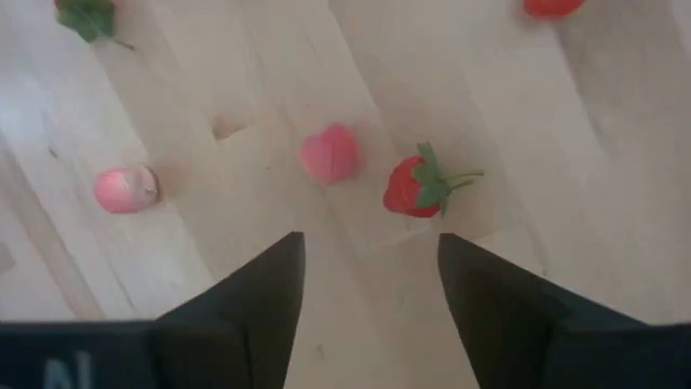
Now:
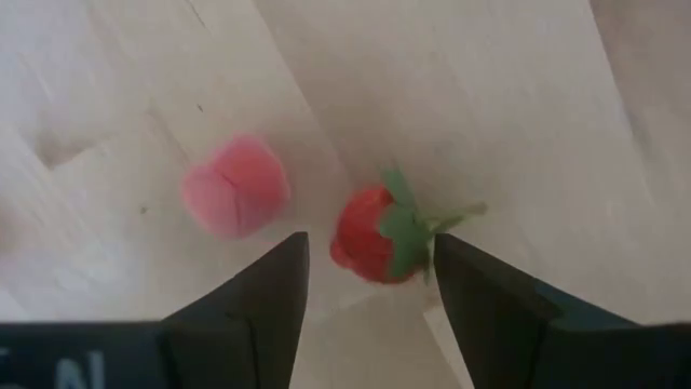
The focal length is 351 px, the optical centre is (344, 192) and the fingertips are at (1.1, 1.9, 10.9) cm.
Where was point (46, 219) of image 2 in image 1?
[211, 171]
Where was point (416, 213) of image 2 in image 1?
[439, 174]
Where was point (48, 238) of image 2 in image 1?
[210, 183]
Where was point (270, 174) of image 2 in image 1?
[349, 148]
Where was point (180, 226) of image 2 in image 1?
[292, 178]
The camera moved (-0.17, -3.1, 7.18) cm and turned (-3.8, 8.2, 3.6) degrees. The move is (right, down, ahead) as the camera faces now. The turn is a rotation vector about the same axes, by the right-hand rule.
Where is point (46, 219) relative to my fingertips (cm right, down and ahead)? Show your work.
Same point in image 1: (211, 171)
Lens distortion: small
Corrected for the turn = (211, 171) rotated by (3.8, -8.2, -3.6) degrees = (147, 156)
Shift in x = 147 - 46 = 101 px
Pixels from centre = 147 - 344 = -197 px
Depth = (focal length * move right - pixels from centre * move ahead) / shift = (351 * (-0.17) - (-197) * 7.18) / 101 = (-59.67 - (-1414.46)) / 101 = 1354.79 / 101 = 13.4 cm
Right of the camera ≈ -11.6 cm
Down from the camera ≈ 1.1 cm
Offset = (right, down, depth) - fingertips = (-11.6, 1.1, 13.4) - (1.1, 1.9, 10.9) = (-12.7, -0.8, 2.5) cm
Would the fingertips close on that exact spot? no
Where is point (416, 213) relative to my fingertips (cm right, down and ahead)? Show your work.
Same point in image 1: (439, 174)
Lens distortion: small
Corrected for the turn = (439, 174) rotated by (3.8, -8.2, -3.6) degrees = (385, 147)
Shift in y = 147 - 213 = -66 px
Pixels from centre = 147 - 192 = -45 px
Depth = (focal length * move down - pixels from centre * move ahead) / shift = (351 * (-3.1) - (-45) * 7.18) / (-66) = (-1088.1 - (-323.1)) / (-66) = -765 / (-66) = 11.6 cm
Right of the camera = (x - centre x) * depth / focal length = (416 - 344) * 11.6 / 351 = 2.4 cm
Down from the camera = (y - centre y) * depth / focal length = (213 - 192) * 11.6 / 351 = 0.7 cm
Offset = (right, down, depth) - fingertips = (2.4, 0.7, 11.6) - (1.1, 1.9, 10.9) = (1.3, -1.2, 0.7) cm
Would the fingertips close on that exact spot? maybe
